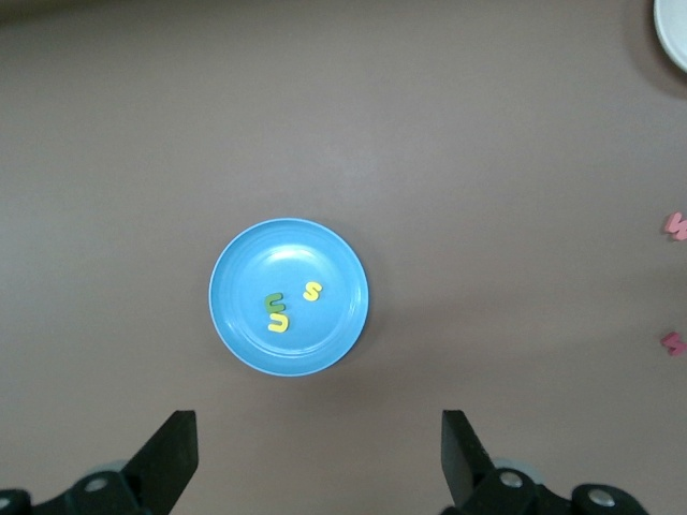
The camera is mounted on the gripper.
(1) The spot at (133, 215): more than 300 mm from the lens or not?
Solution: yes
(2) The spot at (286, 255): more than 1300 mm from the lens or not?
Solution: no
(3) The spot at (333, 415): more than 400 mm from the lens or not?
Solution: yes
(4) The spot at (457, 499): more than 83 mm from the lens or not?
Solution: yes
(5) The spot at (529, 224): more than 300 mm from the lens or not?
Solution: yes
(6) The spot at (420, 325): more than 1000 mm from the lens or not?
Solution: no
